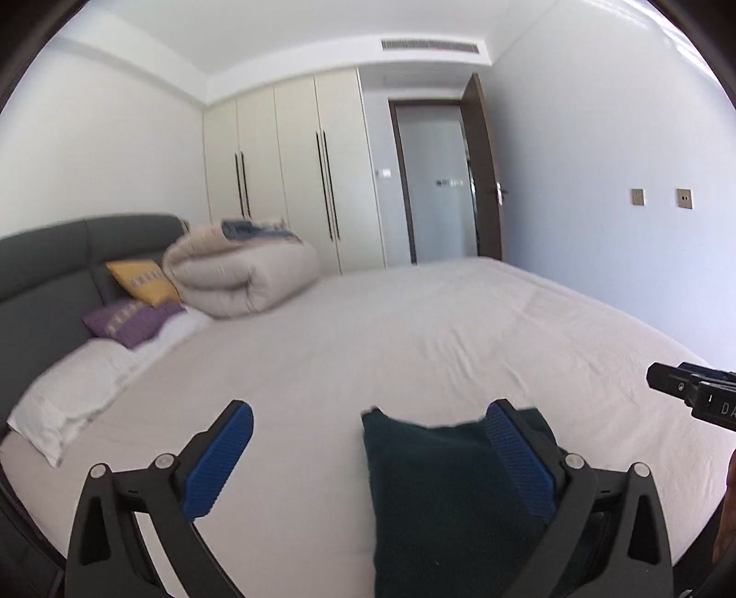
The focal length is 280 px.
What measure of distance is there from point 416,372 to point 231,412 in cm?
43.4

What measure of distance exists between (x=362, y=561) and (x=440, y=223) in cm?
331.1

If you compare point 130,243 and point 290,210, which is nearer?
point 130,243

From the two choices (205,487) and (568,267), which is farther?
(568,267)

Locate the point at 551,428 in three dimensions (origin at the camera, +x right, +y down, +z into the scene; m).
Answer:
(0.245, 0.145, 0.297)

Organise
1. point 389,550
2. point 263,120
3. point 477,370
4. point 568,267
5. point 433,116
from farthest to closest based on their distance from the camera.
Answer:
point 433,116
point 263,120
point 568,267
point 477,370
point 389,550

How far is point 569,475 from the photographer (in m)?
0.053

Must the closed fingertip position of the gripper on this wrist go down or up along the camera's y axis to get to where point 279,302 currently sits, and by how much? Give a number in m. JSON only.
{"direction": "up", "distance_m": 0.103}

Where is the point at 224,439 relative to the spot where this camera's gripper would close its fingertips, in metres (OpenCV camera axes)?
(-0.046, 0.004, -0.053)

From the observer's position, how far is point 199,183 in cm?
189.6

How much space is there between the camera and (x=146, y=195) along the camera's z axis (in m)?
1.294

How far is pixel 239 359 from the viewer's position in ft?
2.105

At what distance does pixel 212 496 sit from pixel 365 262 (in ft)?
7.203

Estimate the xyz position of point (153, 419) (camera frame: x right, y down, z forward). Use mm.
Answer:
(-418, 196, 410)

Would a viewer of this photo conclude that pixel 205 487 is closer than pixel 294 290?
Yes

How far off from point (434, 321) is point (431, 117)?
121.55 inches

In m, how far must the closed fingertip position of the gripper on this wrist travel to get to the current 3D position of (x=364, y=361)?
0.435

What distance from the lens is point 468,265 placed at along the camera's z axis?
1397mm

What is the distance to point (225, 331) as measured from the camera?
2.874ft

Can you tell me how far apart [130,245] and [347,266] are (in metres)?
1.585

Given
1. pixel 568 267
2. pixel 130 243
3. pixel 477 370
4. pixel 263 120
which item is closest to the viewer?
pixel 477 370

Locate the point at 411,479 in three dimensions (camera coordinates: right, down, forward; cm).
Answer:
(3.9, 14.1, 21.8)

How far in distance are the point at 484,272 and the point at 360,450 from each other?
1.108 m

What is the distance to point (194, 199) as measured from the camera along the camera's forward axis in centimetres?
183.9

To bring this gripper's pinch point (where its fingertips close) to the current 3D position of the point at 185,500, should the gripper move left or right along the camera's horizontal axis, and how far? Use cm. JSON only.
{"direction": "left", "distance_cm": 4.7}

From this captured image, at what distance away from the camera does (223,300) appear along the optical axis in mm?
1064

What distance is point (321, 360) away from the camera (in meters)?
0.585
